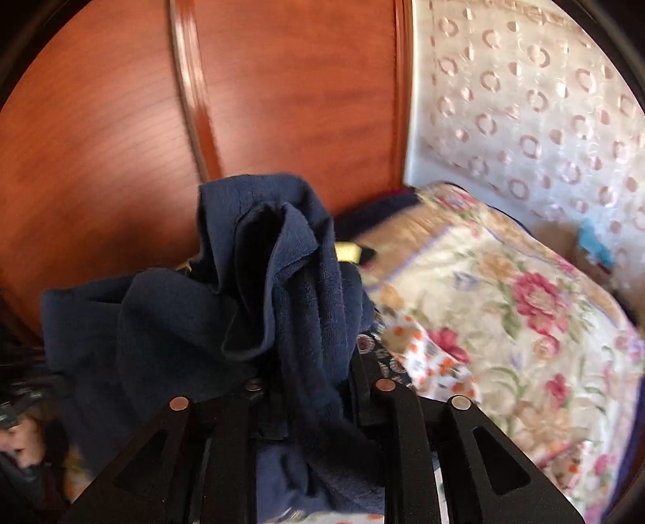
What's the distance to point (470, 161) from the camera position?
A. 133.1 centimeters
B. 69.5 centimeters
A
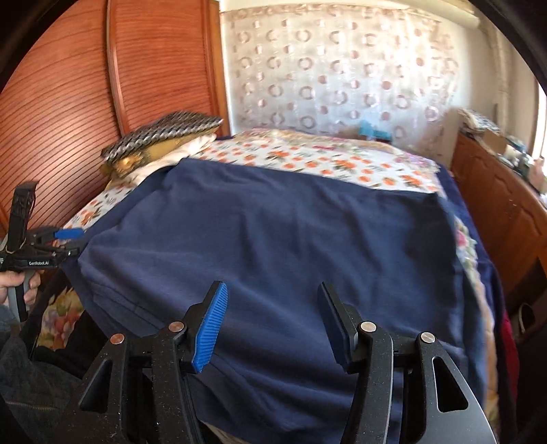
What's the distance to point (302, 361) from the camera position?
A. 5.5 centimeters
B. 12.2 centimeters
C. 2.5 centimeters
B
